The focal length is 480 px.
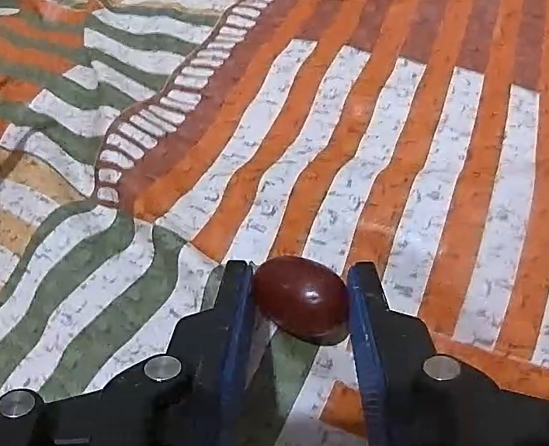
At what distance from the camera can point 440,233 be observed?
0.131 metres

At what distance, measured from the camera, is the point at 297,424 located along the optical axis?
0.360ft

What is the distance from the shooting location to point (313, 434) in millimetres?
108

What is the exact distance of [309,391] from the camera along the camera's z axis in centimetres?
11.4

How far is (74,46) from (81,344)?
18.4 centimetres

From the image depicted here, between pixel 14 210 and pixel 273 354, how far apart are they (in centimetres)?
11.5

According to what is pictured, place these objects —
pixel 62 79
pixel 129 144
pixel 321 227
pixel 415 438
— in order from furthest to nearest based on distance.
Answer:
pixel 62 79 → pixel 129 144 → pixel 321 227 → pixel 415 438

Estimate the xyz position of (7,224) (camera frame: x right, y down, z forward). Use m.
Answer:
(-0.101, 0.003, 0.162)

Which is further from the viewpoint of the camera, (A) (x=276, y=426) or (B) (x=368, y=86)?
(B) (x=368, y=86)

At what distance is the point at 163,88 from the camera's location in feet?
0.644

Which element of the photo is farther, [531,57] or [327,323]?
[531,57]

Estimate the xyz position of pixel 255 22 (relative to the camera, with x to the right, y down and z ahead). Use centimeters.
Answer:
(-1.0, -9.4, 21.3)

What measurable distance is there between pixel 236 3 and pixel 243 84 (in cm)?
6.3

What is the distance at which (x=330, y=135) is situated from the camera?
0.555 feet

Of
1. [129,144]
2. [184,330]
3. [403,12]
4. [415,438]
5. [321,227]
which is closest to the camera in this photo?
[415,438]

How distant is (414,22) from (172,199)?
129 mm

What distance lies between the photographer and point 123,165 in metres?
0.165

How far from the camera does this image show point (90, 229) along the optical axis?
0.154 metres

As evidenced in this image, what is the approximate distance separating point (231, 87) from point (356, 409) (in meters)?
0.135

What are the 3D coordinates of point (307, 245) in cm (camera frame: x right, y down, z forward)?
(0.9, 0.7, 14.1)

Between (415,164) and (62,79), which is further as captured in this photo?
(62,79)

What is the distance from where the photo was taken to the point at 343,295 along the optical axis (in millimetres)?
121

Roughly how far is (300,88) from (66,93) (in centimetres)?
11.7
